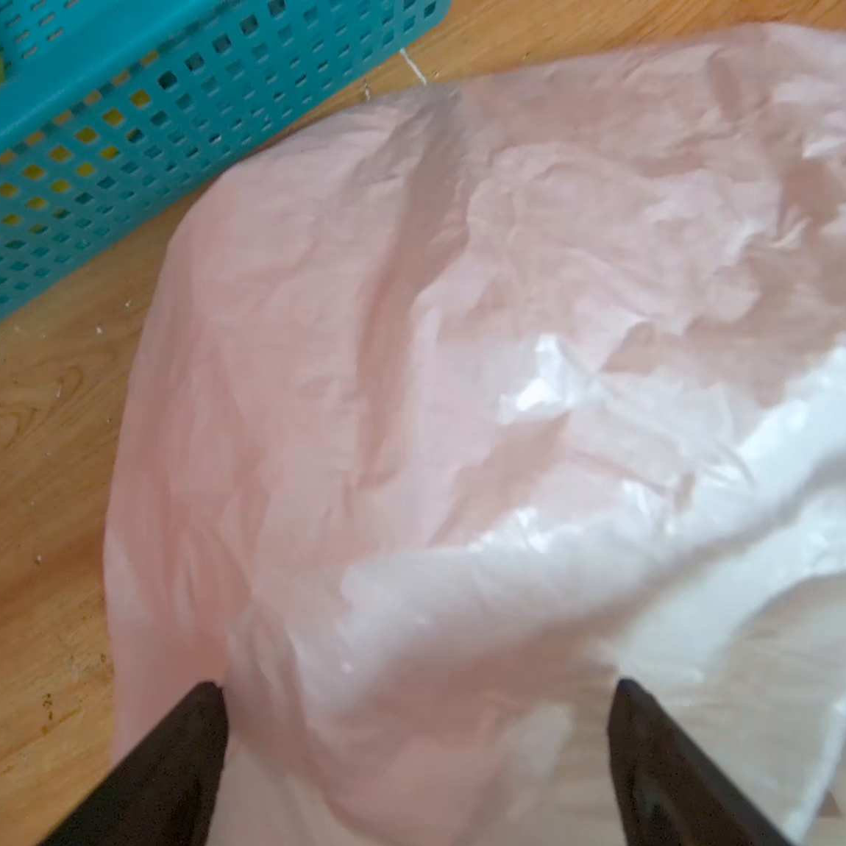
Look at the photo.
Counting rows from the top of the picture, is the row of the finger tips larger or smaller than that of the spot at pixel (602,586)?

larger

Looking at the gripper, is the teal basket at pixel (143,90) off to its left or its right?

left

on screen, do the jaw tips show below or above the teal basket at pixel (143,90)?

below

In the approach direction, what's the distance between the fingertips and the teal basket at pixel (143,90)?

5 in

